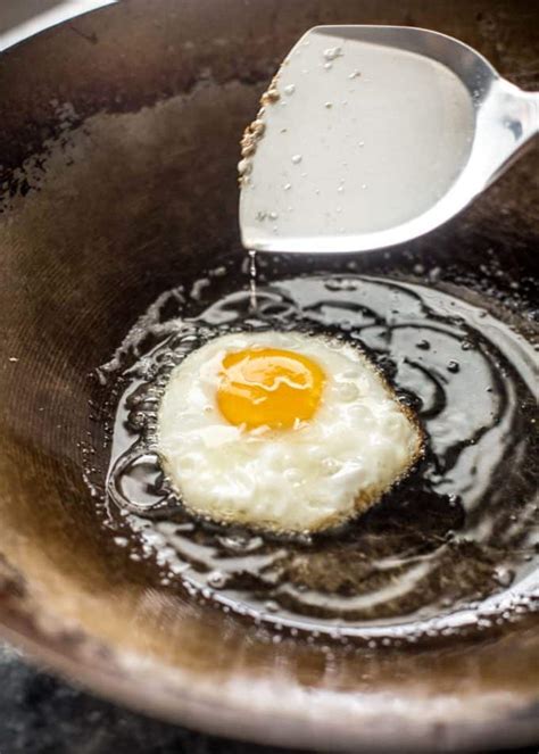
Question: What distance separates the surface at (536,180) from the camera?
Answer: Around 616 millimeters.

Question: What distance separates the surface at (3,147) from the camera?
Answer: Around 560 millimeters.

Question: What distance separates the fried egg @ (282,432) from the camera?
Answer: Around 526 millimeters.

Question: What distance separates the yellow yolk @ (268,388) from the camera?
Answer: Around 538 millimeters.

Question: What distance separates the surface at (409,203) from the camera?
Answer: Around 553 millimeters.

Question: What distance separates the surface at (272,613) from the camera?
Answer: Around 483 millimeters.

